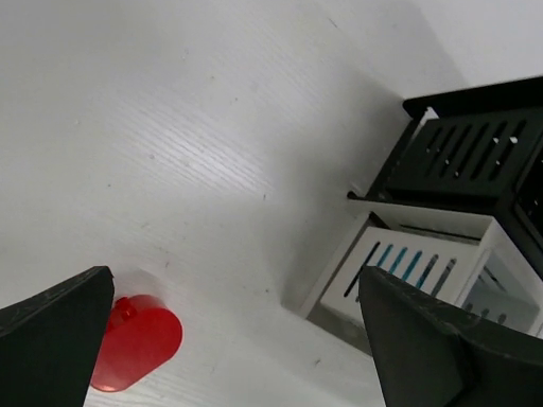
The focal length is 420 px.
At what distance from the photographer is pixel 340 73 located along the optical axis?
1.114ft

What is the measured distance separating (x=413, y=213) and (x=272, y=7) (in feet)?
0.584

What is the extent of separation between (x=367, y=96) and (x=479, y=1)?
6.72 inches

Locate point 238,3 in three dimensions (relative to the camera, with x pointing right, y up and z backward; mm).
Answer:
(-23, 136, -290)

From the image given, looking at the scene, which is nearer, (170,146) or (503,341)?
(503,341)

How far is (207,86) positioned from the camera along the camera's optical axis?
28.3 cm

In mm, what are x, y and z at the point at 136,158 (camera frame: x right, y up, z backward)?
(-86, 29, -262)

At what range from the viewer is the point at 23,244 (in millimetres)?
232

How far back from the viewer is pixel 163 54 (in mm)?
266

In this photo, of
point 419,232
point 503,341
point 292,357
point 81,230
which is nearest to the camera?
point 503,341

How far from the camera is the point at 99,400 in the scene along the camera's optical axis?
10.21 inches

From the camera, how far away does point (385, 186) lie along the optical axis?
1.147 feet

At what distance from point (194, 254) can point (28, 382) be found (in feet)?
0.647

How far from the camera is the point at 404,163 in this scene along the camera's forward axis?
1.129 ft

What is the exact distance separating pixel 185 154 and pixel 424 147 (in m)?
0.189

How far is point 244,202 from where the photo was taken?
0.304 m

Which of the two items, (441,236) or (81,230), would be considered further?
(441,236)

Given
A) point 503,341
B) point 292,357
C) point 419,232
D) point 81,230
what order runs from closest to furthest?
point 503,341, point 81,230, point 419,232, point 292,357

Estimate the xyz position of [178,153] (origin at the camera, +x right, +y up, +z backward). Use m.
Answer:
(-0.062, 0.033, -0.276)

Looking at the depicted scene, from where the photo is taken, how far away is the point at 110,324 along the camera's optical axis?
0.239 meters

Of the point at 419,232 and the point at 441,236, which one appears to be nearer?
the point at 441,236

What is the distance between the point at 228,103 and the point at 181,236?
0.322 feet

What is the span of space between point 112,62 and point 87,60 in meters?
0.015
